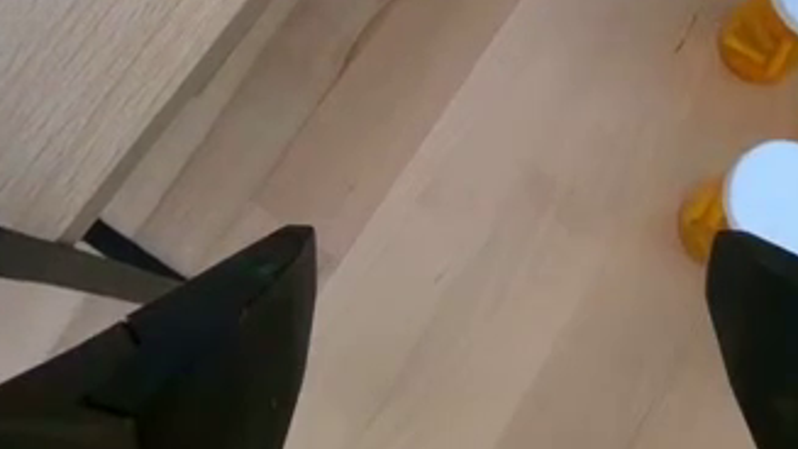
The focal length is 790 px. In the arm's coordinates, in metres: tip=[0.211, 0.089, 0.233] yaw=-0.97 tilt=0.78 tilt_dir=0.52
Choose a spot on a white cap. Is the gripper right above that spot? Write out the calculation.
White cap: pixel (784, 193)
Where the gripper would land: (423, 422)
Gap right in the picture ≈ 0.122 m
Gap up in the picture ≈ 0.070 m
Picture right, in the arm's axes = (cos(yaw), sin(yaw)) = (cos(-0.97), sin(-0.97)) = (0.565, -0.825)
Picture up, in the arm's axes = (-sin(yaw), cos(yaw)) = (0.825, 0.565)
Move = gap right × picture right + gap up × picture up = 0.122 × (0.565, -0.825) + 0.070 × (0.825, 0.565) = (0.127, -0.061) m
Target = tip + move = (0.211, 0.089) + (0.127, -0.061) = (0.338, 0.028) m
Length of the move = √(0.127² + (-0.061)²) = 0.141 m
Lined up (within 0.02 m)? 0.141 ≥ 0.02, so no
